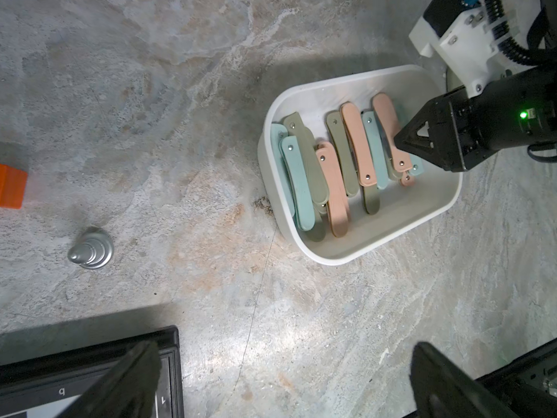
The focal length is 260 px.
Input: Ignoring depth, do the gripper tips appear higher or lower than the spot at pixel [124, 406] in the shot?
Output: Higher.
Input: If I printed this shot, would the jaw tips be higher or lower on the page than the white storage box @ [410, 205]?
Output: Lower.
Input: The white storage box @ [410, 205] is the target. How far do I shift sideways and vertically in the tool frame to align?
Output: 0.162 meters right / 0.057 meters down.
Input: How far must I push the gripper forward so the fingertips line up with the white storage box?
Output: 0.228 meters.
